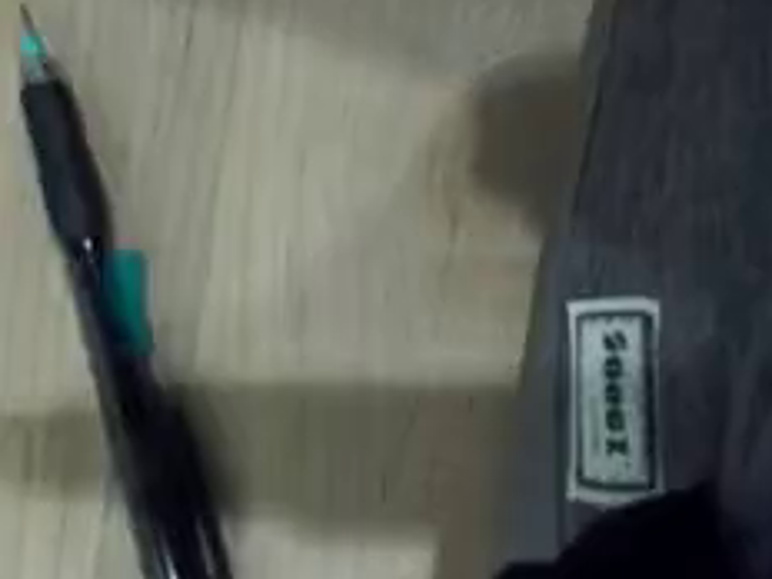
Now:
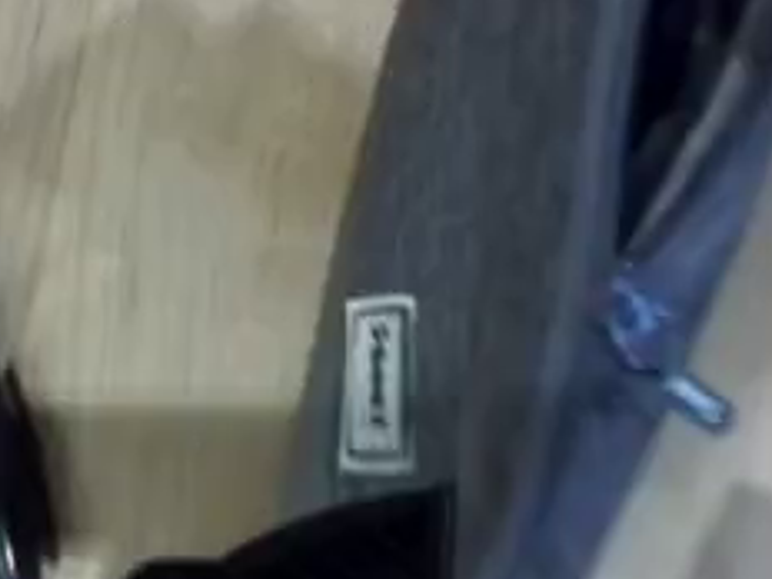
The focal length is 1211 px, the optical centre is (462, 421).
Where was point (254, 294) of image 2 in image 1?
[436, 310]
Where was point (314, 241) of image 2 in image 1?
[499, 245]
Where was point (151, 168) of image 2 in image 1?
[316, 178]
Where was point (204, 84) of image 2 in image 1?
[369, 79]
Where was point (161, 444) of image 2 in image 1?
[343, 484]
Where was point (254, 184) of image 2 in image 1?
[430, 186]
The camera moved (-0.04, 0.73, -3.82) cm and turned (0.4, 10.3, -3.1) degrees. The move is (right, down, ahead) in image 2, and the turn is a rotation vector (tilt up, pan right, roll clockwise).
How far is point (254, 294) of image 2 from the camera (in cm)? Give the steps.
Match in image 1: (436, 310)
Lens distortion: small
With the camera's turn undone = (436, 310) rotated by (-0.4, -10.3, 3.1) degrees = (221, 309)
Disparity in x = 221 - 254 = -33 px
Pixels from centre = 221 - 462 = -241 px
Depth = (focal length * move right - pixels from centre * move ahead) / disparity = (1211 * (-0.04) - (-241) * (-3.82)) / (-33) = (-48.44 - 920.62) / (-33) = -969.06 / (-33) = 29.4 cm
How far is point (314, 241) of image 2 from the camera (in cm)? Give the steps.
Match in image 1: (499, 245)
Lens distortion: small
With the camera's turn undone = (499, 245) rotated by (-0.4, -10.3, 3.1) degrees = (290, 248)
Disparity in x = 290 - 314 = -24 px
Pixels from centre = 290 - 462 = -172 px
Depth = (focal length * move right - pixels from centre * move ahead) / disparity = (1211 * (-0.04) - (-172) * (-3.82)) / (-24) = (-48.44 - 657.04) / (-24) = -705.48 / (-24) = 29.4 cm
